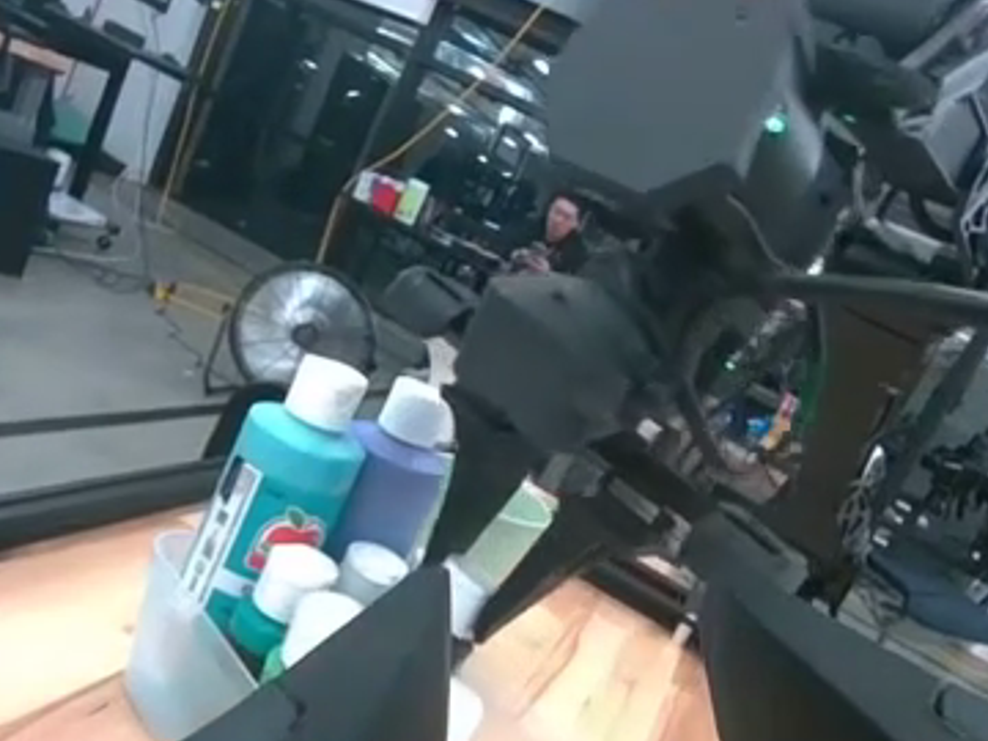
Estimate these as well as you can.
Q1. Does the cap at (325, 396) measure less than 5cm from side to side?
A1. Yes.

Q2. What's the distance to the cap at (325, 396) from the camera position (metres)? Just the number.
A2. 0.346

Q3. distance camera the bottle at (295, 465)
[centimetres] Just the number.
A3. 33.9

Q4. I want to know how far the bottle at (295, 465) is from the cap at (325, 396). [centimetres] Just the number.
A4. 2.9

